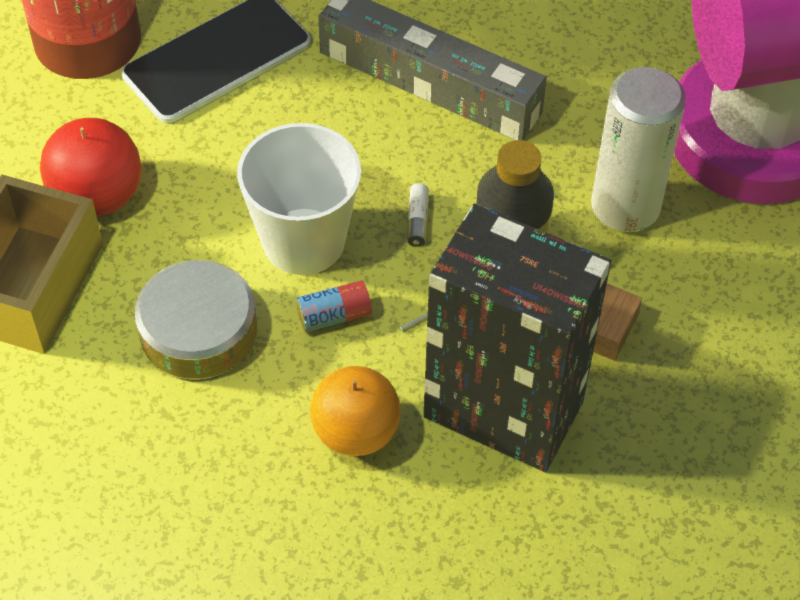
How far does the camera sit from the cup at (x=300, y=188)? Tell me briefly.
1.244 metres.
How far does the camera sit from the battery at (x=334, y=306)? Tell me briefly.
1.187 metres.
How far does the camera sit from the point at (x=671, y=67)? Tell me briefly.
1.349 metres.
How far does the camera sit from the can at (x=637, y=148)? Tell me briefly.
1.169 metres.
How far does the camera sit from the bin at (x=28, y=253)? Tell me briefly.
1.236 metres.
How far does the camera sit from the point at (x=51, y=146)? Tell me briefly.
1.218 metres.
